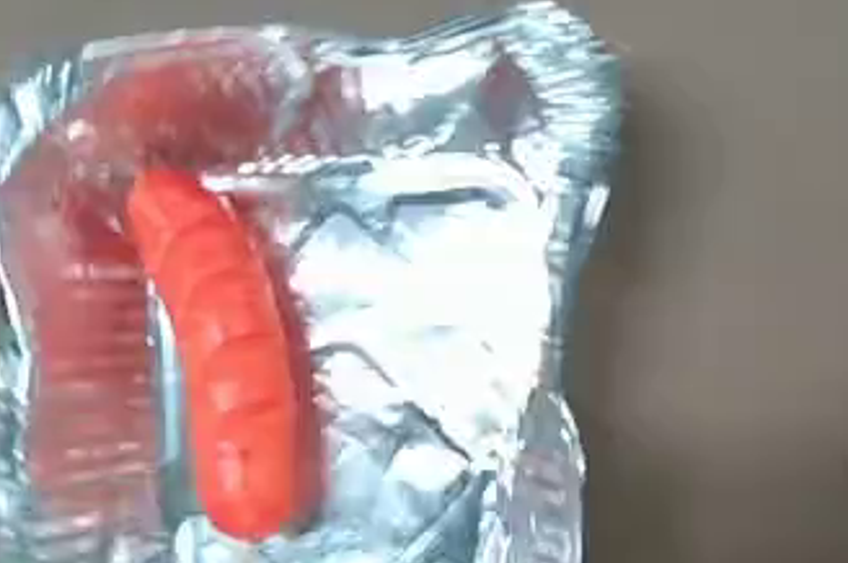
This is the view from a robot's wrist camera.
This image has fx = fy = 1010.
- I'm curious how wide the sausage is.
- 0.032 m
- How far back from the lens is the foil pan?
- 0.266 m
- What is the true length of the sausage, not its size in pixels?
- 0.097 m
